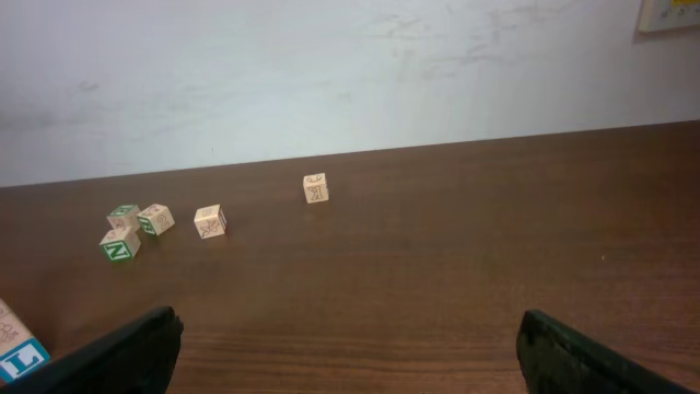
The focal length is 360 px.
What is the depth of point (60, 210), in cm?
60.5
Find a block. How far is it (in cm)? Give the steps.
Position in the image: (210, 220)
Edges: (194, 225), (224, 218)
Apparent size = sqrt((224 - 194)**2 + (225 - 218)**2) = 31 px
Real size ~ 3.7 cm
Depth = focal length * real size / apparent size = 360 * 3.7 / 31 = 43.0 cm
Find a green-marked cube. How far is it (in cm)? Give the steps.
Position in the image: (120, 244)
Edges: (116, 228), (123, 259)
Apparent size = sqrt((123 - 116)**2 + (259 - 228)**2) = 32 px
Real size ~ 4.0 cm
Depth = focal length * real size / apparent size = 360 * 4.0 / 32 = 45.0 cm
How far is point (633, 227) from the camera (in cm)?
36.1
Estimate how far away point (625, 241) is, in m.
0.34
